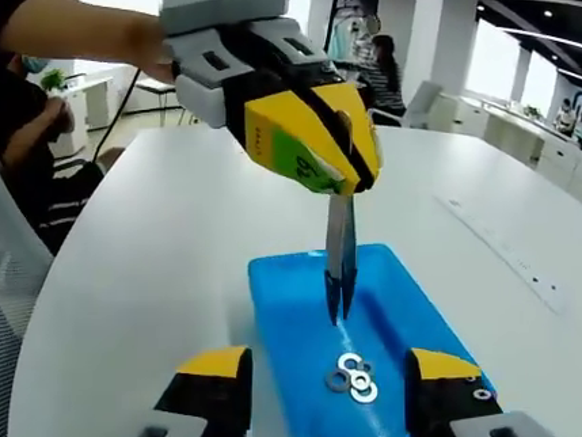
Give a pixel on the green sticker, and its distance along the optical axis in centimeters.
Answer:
(303,162), 9.9 centimeters

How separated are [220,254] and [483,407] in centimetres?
27.7

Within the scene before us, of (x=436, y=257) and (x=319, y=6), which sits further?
(x=319, y=6)

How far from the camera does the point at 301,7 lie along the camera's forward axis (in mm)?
3492

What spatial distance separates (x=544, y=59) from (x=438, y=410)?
22.902 ft

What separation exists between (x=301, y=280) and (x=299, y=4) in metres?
4.590

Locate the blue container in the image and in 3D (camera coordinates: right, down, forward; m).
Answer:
(289,312), at (-0.002, 0.080, 0.237)

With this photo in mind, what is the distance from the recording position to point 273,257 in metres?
0.219

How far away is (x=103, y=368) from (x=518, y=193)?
0.779 m

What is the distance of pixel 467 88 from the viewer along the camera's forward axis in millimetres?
4020

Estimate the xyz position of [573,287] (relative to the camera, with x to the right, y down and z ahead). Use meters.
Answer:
(0.400, 0.100, 0.252)

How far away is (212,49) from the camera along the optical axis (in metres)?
0.125

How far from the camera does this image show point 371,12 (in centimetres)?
142.2

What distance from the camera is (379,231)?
35.3 centimetres

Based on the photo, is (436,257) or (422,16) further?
(422,16)

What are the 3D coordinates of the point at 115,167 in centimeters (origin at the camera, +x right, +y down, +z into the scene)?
(-34.7, -9.9, 48.2)

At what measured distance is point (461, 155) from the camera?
69.3 cm

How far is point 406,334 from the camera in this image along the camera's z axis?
0.673 feet

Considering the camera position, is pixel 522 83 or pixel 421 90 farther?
pixel 522 83
